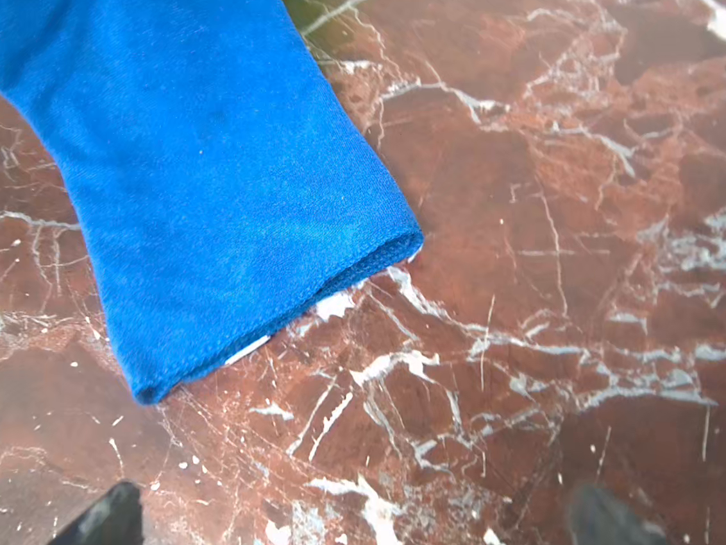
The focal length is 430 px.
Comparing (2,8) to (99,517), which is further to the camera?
(2,8)

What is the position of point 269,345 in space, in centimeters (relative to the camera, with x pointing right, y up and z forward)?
(-4.8, -3.5, 22.4)

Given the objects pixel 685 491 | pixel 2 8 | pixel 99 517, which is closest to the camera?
pixel 99 517

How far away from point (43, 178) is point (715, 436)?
1.308ft

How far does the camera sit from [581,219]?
0.232 m

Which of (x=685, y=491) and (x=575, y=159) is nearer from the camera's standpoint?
(x=685, y=491)

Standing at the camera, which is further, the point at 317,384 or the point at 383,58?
the point at 383,58

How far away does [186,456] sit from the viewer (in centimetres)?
20.7

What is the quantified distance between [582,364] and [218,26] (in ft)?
0.826

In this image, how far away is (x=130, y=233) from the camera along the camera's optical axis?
235 millimetres

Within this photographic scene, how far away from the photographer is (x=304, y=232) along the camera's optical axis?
23.0cm

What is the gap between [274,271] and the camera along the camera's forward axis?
0.226m

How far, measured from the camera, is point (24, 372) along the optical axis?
0.768 feet

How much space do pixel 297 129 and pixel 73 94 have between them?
11.8 centimetres

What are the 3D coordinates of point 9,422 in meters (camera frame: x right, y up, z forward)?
(-0.184, -0.072, 0.224)

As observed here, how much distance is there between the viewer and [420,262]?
0.232 meters

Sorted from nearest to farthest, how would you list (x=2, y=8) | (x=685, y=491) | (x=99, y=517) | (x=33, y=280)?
(x=99, y=517)
(x=685, y=491)
(x=2, y=8)
(x=33, y=280)

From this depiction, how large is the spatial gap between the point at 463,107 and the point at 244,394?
20.3cm

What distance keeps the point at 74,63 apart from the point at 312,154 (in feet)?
0.432

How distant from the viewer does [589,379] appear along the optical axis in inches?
7.89

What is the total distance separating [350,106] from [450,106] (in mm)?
64

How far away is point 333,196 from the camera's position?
0.768ft

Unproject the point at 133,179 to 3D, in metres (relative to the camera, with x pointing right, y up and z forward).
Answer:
(-0.127, 0.048, 0.235)
